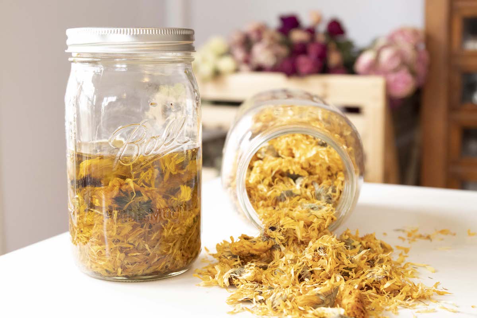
The wooden crate at (332, 94) and the bouquet of flowers at (280, 48) sit about 5 in from each other.
Weighing the glass mason jar at (133, 152) against the bouquet of flowers at (280, 48) for camera distance, the nearer is the glass mason jar.
The glass mason jar at (133, 152) and the silver metal jar lid at (129, 40) sit about 3 in from each other.
Relative to the camera, the wooden crate sits at a depth of 53 in.
Along the camera's viewing axis, the silver metal jar lid is 22 in out.
Point (420, 236) is at a depth of 28 in.
